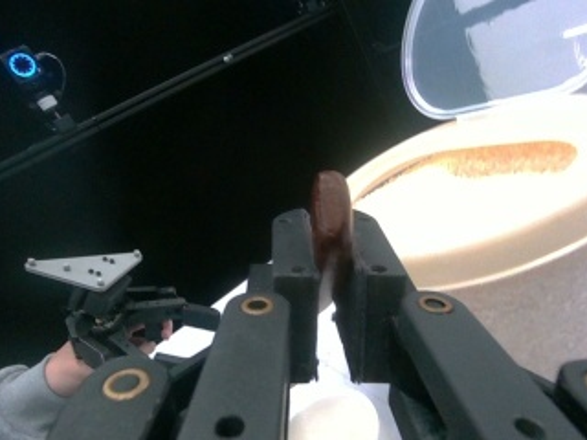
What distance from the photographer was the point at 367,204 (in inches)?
11.71

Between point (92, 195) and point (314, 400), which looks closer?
point (314, 400)

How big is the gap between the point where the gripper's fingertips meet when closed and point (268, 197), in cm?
121.7

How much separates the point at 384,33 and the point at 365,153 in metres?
0.41

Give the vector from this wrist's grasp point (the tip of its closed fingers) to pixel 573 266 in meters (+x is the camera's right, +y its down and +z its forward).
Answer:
(0.126, 0.016, 0.077)

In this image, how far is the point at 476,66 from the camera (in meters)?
0.30

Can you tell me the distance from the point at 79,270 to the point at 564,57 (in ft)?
1.30

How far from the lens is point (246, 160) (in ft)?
4.18

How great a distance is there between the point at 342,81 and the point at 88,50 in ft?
2.68

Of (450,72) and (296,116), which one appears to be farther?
(296,116)

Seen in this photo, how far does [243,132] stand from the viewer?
126.0 cm

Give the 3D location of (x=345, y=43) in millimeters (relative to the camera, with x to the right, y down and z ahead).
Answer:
(187, -637, 1432)

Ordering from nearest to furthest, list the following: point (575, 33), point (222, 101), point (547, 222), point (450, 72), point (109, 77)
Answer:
point (547, 222)
point (575, 33)
point (450, 72)
point (109, 77)
point (222, 101)

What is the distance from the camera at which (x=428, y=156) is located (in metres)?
0.33

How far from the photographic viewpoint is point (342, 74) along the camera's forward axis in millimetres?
1429

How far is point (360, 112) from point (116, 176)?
0.88m

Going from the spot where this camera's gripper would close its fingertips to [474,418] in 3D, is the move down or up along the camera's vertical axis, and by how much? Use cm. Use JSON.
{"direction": "down", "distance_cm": 1.7}

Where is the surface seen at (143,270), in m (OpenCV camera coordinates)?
(-0.429, 0.145, 1.135)

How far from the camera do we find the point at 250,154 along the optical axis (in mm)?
1277

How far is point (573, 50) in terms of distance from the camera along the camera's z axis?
23.7cm

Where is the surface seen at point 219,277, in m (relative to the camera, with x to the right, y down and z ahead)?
(-0.235, 0.182, 1.257)

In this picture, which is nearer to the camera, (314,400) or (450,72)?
(314,400)

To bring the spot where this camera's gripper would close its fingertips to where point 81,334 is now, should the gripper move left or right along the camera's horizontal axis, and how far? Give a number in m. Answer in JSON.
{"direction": "left", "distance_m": 0.195}

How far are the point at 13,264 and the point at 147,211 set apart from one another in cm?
35.0

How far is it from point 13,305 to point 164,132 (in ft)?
1.95

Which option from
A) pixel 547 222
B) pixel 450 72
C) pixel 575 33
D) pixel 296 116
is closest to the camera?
pixel 547 222

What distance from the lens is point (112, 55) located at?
1063 millimetres
